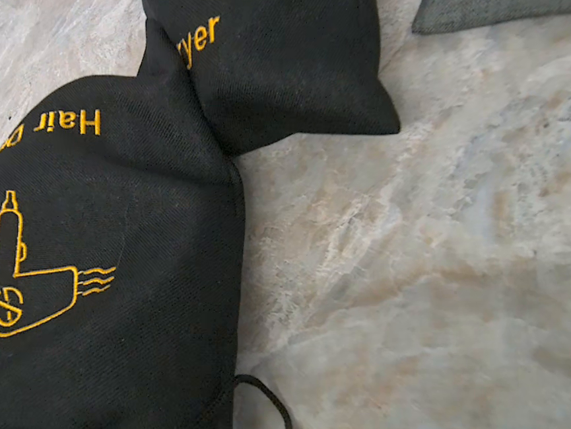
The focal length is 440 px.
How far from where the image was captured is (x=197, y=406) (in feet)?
0.627

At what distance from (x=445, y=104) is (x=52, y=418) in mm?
245

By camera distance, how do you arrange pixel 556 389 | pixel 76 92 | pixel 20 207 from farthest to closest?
1. pixel 76 92
2. pixel 20 207
3. pixel 556 389

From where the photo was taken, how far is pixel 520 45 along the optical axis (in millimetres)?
260

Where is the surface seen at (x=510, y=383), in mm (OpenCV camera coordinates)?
(89, 66, 201)

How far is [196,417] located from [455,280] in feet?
0.438

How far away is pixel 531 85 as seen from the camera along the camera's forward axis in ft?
0.817

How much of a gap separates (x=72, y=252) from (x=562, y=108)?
24.3cm

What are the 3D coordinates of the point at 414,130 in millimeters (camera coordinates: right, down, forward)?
(65, -41, 265)

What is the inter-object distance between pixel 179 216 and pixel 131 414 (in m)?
0.090

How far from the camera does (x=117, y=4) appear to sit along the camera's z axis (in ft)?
1.545

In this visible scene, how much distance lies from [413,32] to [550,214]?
123mm

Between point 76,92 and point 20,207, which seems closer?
point 20,207

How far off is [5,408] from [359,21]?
0.802 feet

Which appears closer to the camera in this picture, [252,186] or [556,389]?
[556,389]

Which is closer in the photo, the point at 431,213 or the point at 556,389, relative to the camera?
the point at 556,389

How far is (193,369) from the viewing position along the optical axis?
0.195 metres

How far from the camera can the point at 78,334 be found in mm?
187

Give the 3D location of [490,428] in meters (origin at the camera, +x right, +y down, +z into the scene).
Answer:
(0.081, 0.082, 0.197)

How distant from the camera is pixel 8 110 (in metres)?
0.483

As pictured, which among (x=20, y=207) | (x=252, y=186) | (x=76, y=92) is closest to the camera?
(x=20, y=207)

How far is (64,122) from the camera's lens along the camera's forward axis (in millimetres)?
238

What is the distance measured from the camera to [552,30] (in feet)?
0.838
